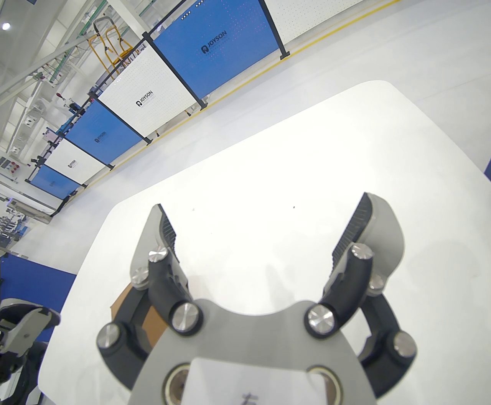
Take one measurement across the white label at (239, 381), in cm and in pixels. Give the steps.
Real size ≈ 3.6 cm
Opposite edges: (186, 381), (323, 381)
Size in the image = 323 − 186 = 137 px
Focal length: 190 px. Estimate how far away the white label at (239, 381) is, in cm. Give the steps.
Distance = focal length × real size / size in the image = 190 × 3.6 / 137 = 5.0 cm
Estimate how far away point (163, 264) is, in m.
0.08
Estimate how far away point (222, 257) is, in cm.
32.3
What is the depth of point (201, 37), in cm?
237.1
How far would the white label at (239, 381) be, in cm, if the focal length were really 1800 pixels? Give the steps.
Distance = focal length × real size / size in the image = 1800 × 3.6 / 137 = 47.3 cm
